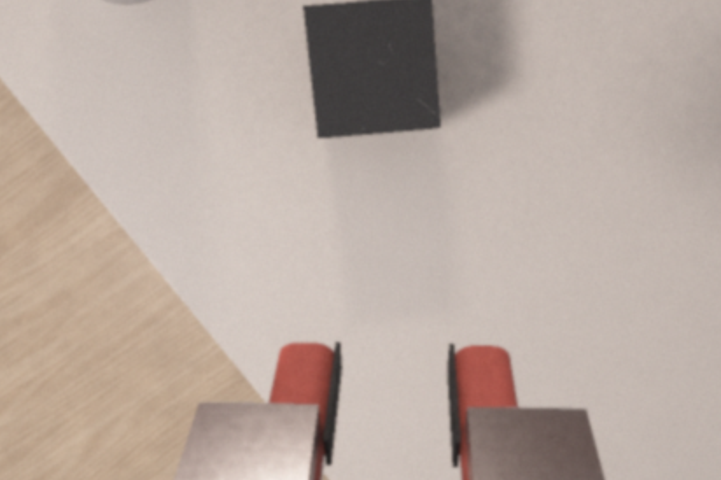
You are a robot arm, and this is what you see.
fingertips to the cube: 15.8 centimeters
